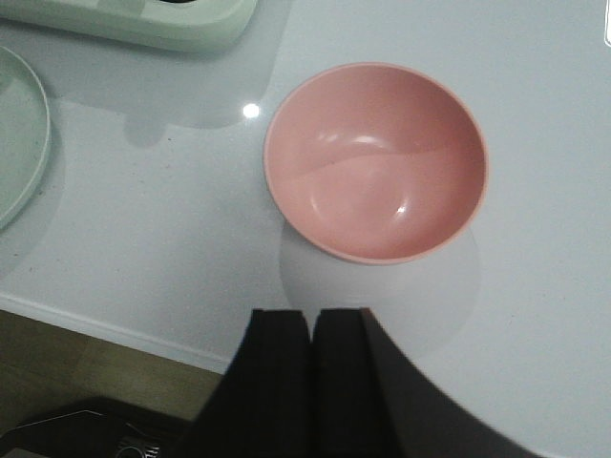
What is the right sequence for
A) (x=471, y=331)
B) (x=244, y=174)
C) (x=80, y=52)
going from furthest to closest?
(x=80, y=52)
(x=244, y=174)
(x=471, y=331)

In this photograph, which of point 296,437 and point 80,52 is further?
point 80,52

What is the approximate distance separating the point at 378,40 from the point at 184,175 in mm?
193

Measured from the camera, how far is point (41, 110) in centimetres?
34.3

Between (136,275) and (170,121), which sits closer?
(136,275)

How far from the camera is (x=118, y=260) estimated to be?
0.318 metres

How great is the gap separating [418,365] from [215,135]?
21.6 cm

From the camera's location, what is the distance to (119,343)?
29.9cm

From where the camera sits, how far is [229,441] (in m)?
0.071

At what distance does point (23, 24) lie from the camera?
0.381 meters

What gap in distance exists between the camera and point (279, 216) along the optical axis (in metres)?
0.334

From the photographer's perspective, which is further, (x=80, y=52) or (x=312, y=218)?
(x=80, y=52)

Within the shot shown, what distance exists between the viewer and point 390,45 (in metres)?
0.388

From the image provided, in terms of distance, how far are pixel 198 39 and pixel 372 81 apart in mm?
124

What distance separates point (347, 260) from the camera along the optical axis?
26.1 centimetres

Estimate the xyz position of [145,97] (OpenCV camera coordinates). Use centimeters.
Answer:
(-12.1, -9.2, 36.4)

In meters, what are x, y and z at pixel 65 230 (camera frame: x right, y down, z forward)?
(-0.162, 0.009, 0.324)

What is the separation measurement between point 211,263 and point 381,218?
121mm

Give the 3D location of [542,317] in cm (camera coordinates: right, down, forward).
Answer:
(15.6, 6.5, 30.9)

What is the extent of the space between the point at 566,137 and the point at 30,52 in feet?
1.378

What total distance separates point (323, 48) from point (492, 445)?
361 mm

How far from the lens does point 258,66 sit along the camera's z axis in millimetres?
377

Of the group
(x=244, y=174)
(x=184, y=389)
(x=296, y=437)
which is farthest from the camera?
(x=184, y=389)
